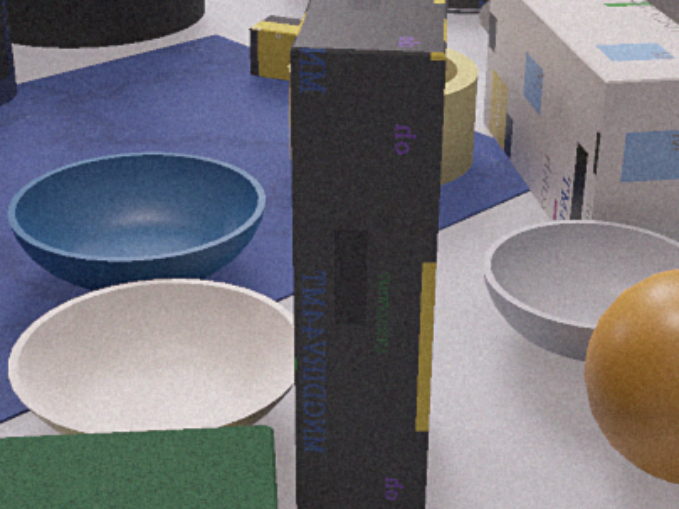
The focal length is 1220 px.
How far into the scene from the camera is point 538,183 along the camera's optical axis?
0.592 metres

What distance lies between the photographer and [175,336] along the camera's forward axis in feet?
1.527

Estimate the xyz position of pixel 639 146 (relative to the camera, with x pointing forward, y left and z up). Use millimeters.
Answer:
(508, -126, 45)

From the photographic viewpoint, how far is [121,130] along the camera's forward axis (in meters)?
0.672

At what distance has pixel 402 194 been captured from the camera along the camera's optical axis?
0.990 feet

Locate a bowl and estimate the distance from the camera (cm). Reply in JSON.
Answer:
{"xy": [157, 358], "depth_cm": 45.9}

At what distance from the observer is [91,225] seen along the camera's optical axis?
21.69 inches

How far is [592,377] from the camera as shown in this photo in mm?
393

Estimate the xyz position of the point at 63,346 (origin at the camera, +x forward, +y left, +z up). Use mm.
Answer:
(447, 100, -33)

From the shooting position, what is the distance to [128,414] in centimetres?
42.8

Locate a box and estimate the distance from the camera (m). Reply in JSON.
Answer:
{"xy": [610, 104], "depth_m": 0.497}

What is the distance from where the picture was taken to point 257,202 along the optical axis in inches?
20.49
